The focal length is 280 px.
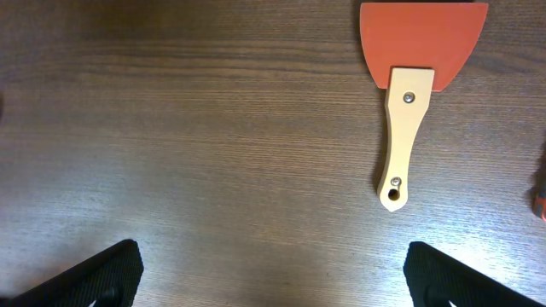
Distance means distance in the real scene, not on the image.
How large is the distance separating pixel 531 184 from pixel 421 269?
0.816ft

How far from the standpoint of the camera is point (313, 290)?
305 millimetres

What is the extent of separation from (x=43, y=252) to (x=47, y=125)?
0.177m

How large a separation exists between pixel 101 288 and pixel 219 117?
0.760ft

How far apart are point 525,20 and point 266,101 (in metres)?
0.230

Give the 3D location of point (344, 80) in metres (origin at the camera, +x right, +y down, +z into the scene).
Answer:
(0.070, -0.069, 0.263)

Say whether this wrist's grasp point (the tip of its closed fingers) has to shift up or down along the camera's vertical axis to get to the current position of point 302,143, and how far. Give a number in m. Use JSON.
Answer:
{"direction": "up", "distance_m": 0.044}

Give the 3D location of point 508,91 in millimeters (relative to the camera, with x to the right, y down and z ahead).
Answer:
(207, -53, 239)

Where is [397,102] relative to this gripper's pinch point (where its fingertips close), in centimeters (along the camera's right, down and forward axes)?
(11.1, -7.9, 14.7)

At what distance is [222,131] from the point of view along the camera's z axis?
295 millimetres

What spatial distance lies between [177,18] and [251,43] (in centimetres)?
8.4

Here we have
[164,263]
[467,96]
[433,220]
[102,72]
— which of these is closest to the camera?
[467,96]

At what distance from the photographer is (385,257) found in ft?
0.930

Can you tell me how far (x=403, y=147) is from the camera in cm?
24.8

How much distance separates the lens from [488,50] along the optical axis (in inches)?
9.33

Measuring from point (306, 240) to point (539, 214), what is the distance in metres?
0.211

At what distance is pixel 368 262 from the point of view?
28.8 centimetres

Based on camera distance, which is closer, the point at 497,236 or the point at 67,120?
the point at 497,236

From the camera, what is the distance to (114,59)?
30.6 cm

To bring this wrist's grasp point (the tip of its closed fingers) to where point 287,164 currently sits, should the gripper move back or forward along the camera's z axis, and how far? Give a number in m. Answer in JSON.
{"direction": "forward", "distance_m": 0.193}

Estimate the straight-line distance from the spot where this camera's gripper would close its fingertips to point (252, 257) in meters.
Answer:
0.234

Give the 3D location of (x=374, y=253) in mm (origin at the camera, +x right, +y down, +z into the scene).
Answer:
(107, 105, 285)

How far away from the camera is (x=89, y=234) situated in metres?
0.353

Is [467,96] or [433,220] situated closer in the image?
[467,96]

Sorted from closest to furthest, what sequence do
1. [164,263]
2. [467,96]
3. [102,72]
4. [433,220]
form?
[467,96] → [433,220] → [102,72] → [164,263]

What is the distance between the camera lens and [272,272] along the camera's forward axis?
311 mm

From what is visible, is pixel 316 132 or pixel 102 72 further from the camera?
pixel 102 72
